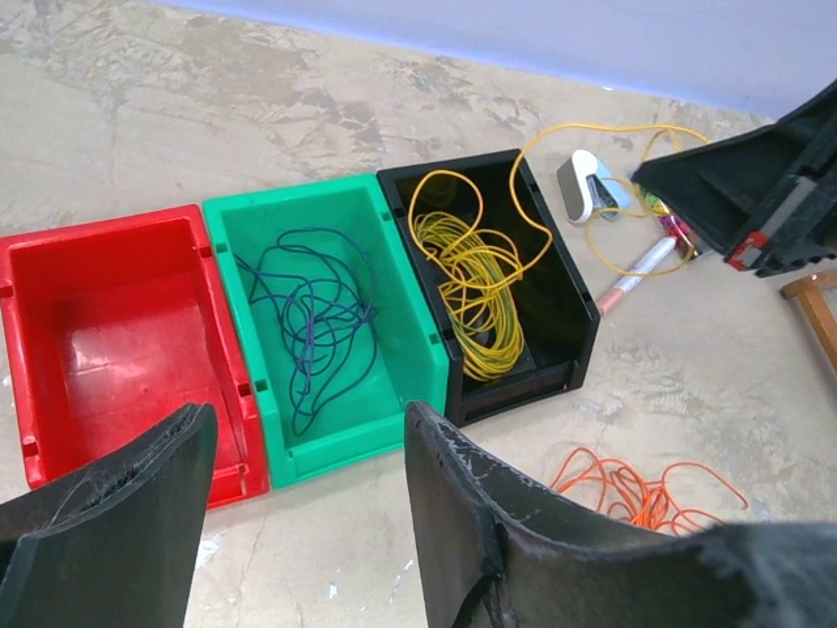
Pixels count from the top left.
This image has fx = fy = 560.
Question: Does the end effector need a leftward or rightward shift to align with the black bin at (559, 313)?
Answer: right

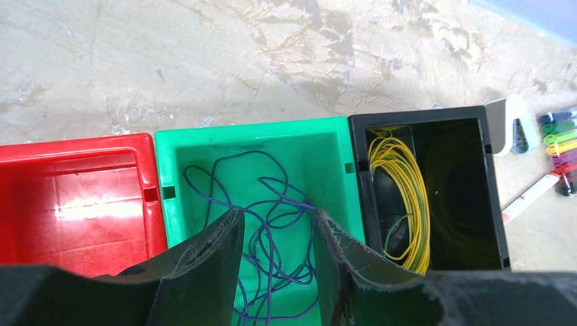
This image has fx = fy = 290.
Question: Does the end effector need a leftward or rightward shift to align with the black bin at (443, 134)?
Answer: right

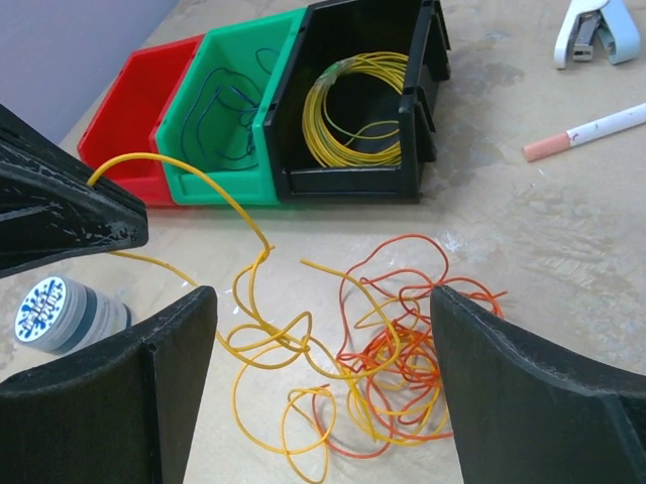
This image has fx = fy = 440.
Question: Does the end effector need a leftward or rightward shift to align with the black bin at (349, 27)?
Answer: right

